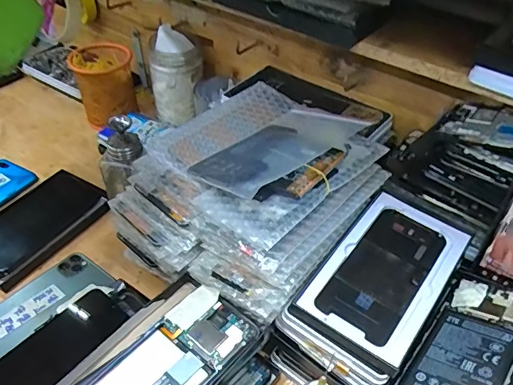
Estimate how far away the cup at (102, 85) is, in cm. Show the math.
Edge pixels: (78, 47), (106, 125)
Actual span ≈ 12.5 cm
Span in pixels = sqrt((106 - 78)^2 + (125 - 47)^2) = 83 px
Focal length ≈ 450 px
Distance from the camera = focal length * actual span / span in pixels = 450 * 12.5 / 83 = 67.8 cm
